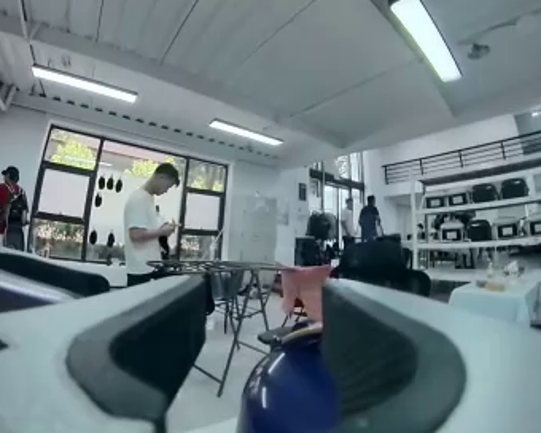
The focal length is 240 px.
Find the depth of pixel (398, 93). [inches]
96.2 in
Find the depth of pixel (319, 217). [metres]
5.418 m
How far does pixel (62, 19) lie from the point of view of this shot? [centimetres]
128.2 cm
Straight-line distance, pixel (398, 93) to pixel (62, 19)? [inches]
146.4 in
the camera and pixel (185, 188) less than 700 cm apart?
yep
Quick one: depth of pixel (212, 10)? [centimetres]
144.1 cm
